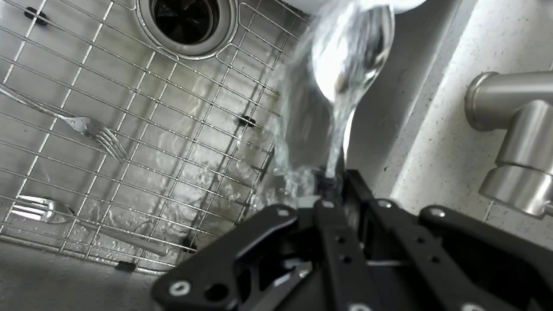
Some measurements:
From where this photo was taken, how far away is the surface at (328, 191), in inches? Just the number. 5.6
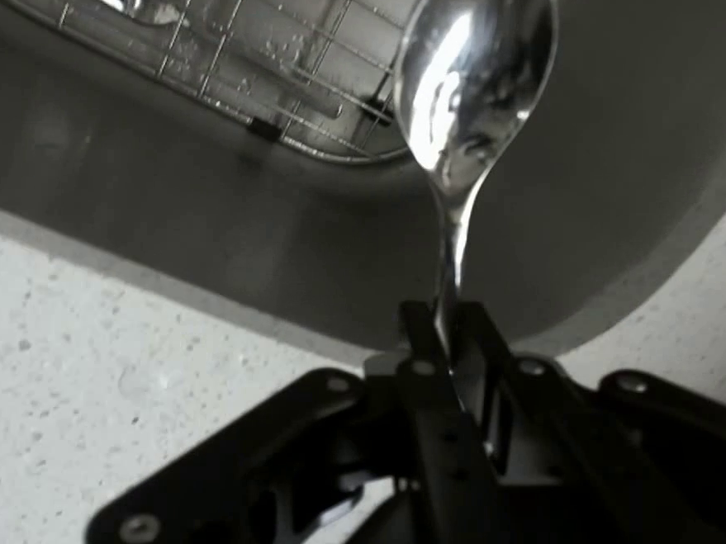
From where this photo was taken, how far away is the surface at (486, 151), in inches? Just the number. 5.9
